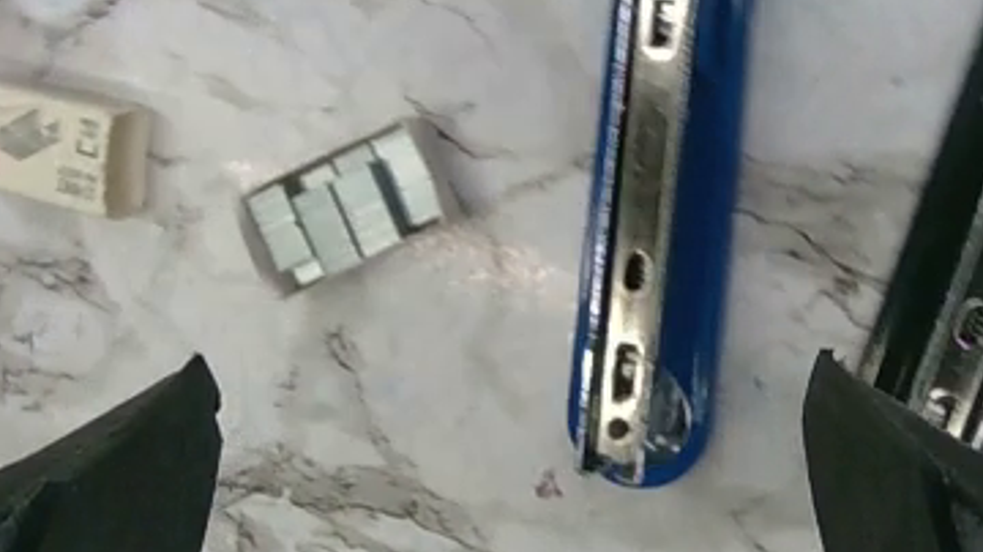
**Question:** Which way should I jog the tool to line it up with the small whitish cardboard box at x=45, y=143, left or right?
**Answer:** Left

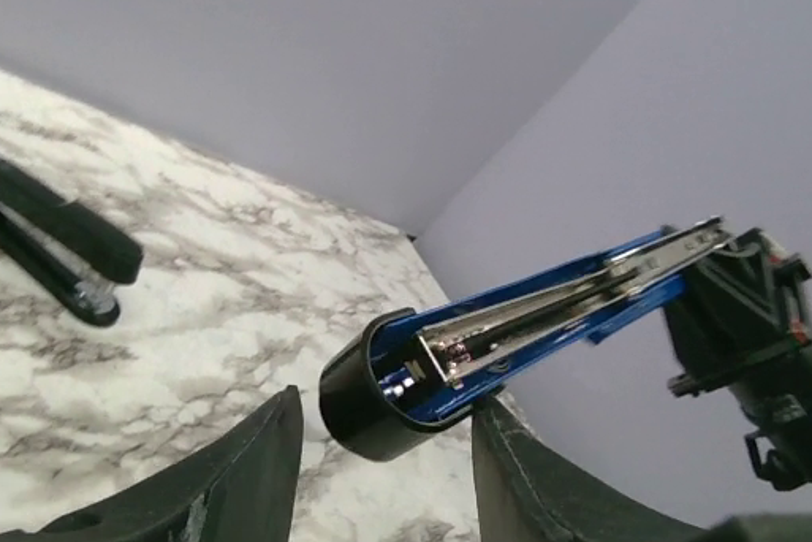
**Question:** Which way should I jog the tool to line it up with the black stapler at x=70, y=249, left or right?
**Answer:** Left

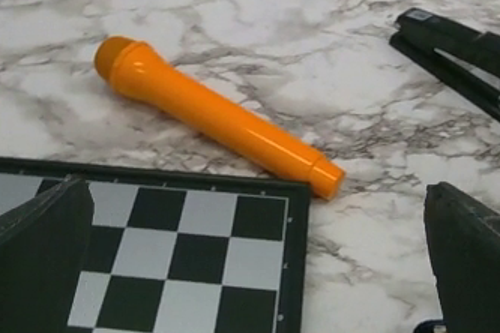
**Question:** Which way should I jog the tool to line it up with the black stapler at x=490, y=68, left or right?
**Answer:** Right

